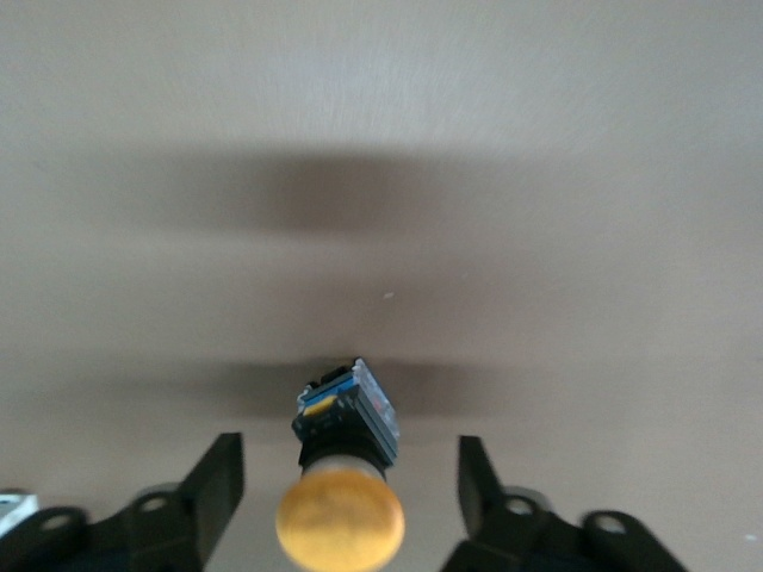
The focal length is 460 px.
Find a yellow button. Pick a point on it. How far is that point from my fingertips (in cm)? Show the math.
Where the fingertips would meet: at (354, 455), depth ~ 16.4 cm
Yellow button: at (340, 523), depth ~ 13.3 cm
Ahead = object depth - fingertip depth = 13.3 - 16.4 = -3.1 cm
Right of the fingertips ~ -0.2 cm
Down from the fingertips ~ 0.9 cm
Total distance = sqrt(ahead**2 + right**2 + down**2) = sqrt((-3.1)**2 + (-0.2)**2 + 0.9**2) = 3.2 cm
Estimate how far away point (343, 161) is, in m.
0.181
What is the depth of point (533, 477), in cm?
22.7
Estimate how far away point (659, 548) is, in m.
0.095
